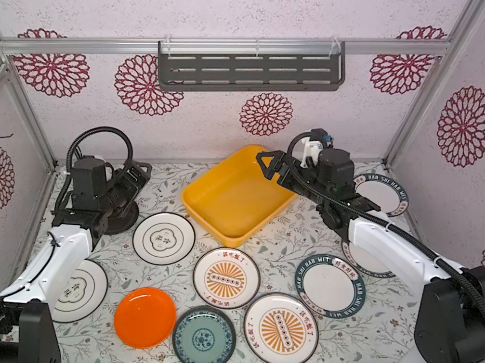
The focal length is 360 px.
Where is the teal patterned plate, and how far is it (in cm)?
(203, 338), 85.8 cm
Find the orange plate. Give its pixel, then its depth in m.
(146, 318), 0.875 m
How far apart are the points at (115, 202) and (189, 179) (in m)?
0.478
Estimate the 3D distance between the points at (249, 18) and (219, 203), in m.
0.519
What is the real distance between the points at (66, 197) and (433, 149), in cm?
103.3
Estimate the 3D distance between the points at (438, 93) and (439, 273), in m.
0.778
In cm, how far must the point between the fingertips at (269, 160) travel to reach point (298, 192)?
12.7
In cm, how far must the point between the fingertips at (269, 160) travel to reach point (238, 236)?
23.1
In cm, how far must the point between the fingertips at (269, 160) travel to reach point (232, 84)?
25.1
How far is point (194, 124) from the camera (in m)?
1.181
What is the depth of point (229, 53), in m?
0.949
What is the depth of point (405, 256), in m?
0.528
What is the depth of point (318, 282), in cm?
96.2
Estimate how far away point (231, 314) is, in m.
0.899
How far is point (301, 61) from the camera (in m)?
0.963
